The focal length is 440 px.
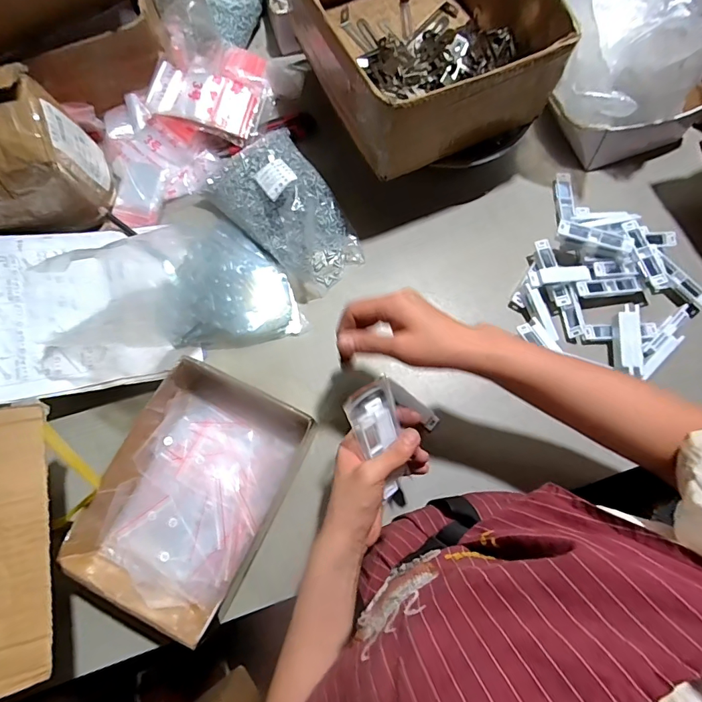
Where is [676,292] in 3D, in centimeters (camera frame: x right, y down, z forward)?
(43.2, -7.8, 58.2)

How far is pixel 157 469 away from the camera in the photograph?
51.9 cm

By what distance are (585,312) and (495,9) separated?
1.365ft

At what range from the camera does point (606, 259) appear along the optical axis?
0.580 metres

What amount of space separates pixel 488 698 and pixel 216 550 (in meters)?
0.353

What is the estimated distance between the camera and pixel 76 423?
0.537 m

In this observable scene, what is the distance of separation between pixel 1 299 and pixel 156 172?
26.1 centimetres

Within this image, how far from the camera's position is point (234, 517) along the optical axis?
0.491m

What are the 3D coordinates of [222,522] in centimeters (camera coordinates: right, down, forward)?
(-14.4, 19.1, 49.1)

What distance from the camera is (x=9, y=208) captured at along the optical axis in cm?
52.4

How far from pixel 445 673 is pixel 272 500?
0.321m

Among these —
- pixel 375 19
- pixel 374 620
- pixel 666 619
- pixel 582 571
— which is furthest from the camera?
pixel 375 19

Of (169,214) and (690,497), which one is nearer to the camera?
(690,497)

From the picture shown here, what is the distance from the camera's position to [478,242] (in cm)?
62.8

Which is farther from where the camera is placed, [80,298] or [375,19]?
[375,19]

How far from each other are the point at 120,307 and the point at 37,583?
12.45 inches

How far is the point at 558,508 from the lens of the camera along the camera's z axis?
0.311 m

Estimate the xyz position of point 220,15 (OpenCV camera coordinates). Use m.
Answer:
(-0.197, -0.508, 0.664)

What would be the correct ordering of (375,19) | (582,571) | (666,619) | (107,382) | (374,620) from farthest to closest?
(375,19), (107,382), (374,620), (582,571), (666,619)

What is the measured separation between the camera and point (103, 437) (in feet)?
1.786

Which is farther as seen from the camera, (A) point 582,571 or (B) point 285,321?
(B) point 285,321

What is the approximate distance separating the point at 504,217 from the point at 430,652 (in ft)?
1.853

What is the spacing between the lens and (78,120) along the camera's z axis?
1.975 feet
